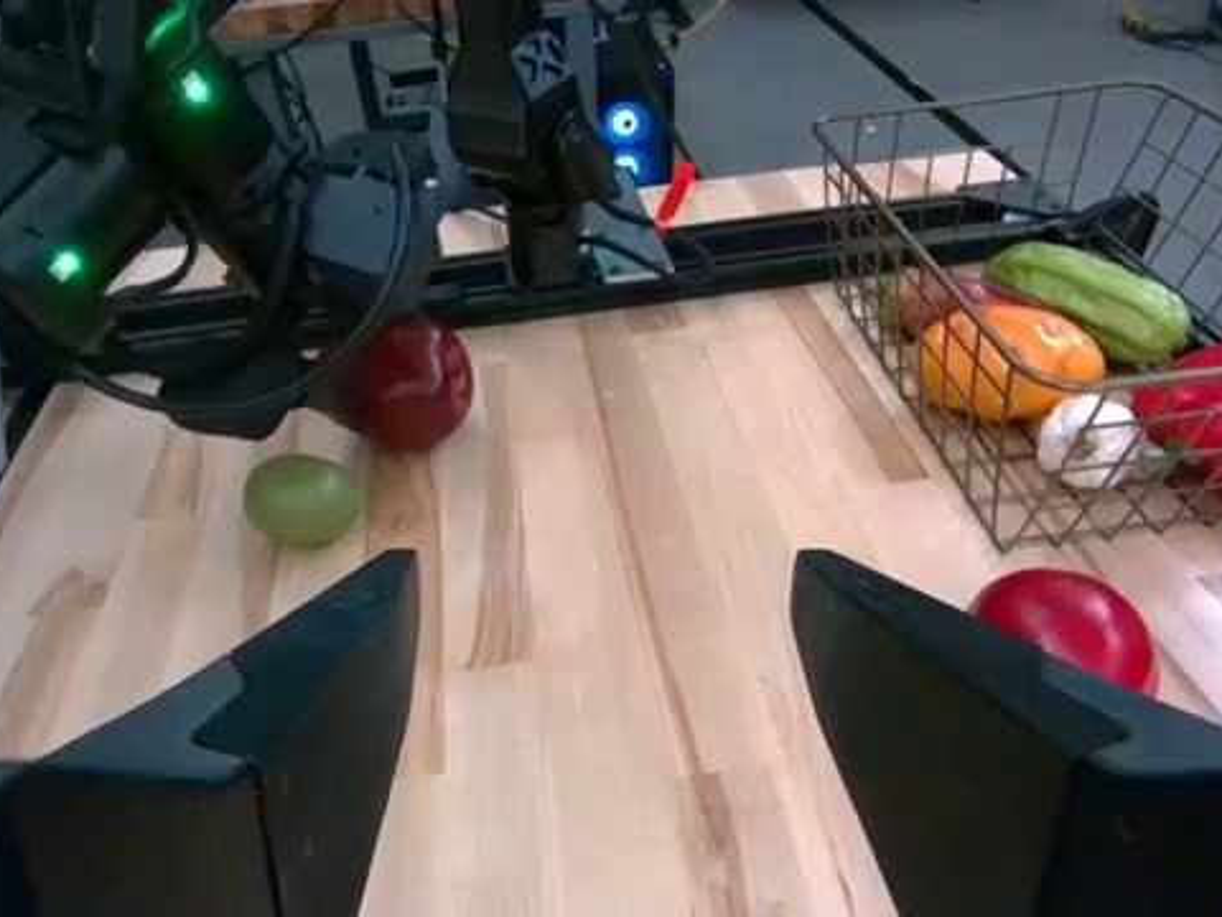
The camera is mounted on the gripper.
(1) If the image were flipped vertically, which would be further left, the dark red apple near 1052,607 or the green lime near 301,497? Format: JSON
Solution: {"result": "the green lime"}
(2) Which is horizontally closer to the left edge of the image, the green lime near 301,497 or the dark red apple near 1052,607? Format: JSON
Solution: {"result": "the green lime"}
